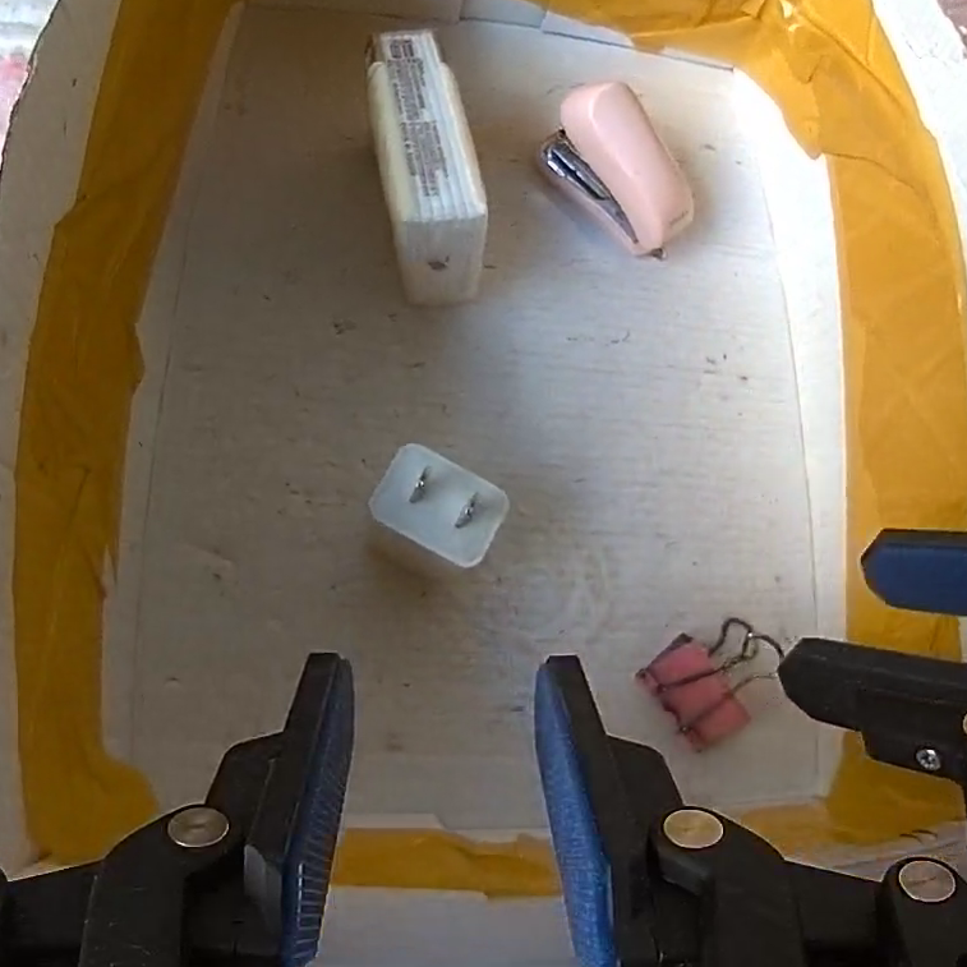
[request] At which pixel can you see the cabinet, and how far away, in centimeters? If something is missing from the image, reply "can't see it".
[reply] can't see it
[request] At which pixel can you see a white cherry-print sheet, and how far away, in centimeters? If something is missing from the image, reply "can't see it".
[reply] can't see it
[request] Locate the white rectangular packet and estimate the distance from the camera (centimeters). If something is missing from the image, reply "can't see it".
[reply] [426, 182], 20.2 cm
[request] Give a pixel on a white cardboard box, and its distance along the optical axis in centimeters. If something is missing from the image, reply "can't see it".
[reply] [12, 341], 13.0 cm
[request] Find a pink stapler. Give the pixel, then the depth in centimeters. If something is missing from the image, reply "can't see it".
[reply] [621, 166], 23.8 cm
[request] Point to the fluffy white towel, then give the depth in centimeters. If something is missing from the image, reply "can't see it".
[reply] can't see it
